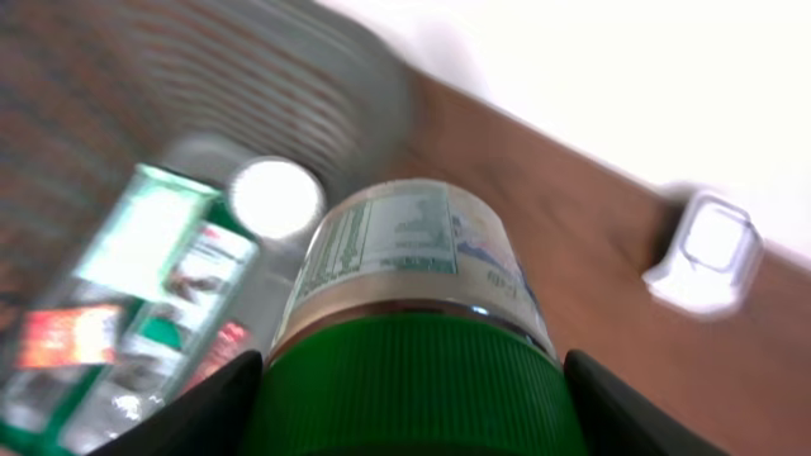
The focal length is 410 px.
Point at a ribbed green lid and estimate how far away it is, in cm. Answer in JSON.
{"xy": [401, 384], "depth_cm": 6.1}
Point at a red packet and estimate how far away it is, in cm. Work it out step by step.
Pixel: (69, 335)
Opposite edges: (66, 309), (71, 364)
Size in the image = √((71 - 66)² + (364 - 309)²) = 55 px
Real size ≈ 5.4 cm
Depth = focal length · real size / size in the image = 410 · 5.4 / 55 = 40.3 cm
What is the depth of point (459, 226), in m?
0.095
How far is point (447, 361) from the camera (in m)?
0.064
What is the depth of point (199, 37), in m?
0.433
